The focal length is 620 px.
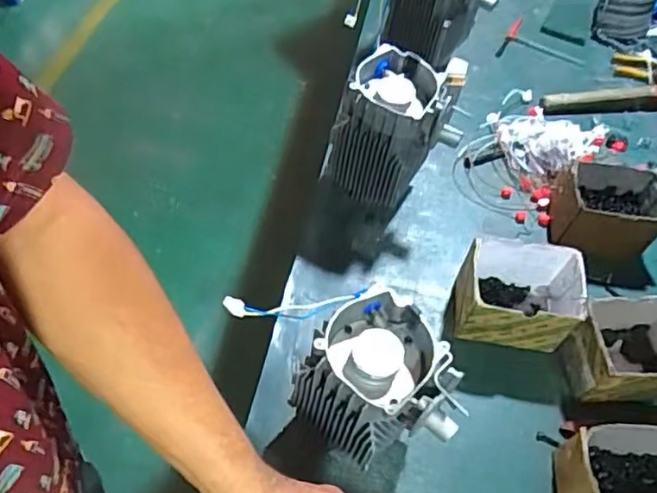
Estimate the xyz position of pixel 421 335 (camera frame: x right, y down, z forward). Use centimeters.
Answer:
(9.5, 9.2, 63.5)

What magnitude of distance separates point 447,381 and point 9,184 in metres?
0.434

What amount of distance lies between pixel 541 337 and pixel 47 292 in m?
0.647

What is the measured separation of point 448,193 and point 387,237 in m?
0.154

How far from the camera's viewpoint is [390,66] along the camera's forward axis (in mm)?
876

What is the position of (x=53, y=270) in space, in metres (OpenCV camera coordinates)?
(-0.160, 0.014, 0.352)

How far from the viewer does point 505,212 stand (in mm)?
1010

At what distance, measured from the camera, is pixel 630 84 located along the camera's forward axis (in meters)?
1.190

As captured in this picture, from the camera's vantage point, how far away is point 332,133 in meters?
0.900

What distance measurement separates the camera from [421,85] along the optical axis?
87.5cm

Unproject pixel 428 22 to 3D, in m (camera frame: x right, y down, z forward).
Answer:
(0.171, -0.384, 1.113)

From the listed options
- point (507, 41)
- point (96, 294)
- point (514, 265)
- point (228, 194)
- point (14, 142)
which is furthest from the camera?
point (228, 194)

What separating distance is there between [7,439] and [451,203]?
83.6 centimetres

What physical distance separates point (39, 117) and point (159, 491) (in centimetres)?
124.9

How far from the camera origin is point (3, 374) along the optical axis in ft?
0.876

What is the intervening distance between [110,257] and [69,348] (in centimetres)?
6.6

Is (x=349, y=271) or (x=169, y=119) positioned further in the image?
(x=169, y=119)

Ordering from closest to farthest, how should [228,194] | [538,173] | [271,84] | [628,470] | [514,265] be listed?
[628,470] < [514,265] < [538,173] < [228,194] < [271,84]

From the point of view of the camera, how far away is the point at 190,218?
1857 mm

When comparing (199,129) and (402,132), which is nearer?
(402,132)

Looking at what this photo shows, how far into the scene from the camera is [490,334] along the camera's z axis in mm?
834

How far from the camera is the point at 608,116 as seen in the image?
115.3 centimetres

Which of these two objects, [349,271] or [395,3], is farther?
[395,3]
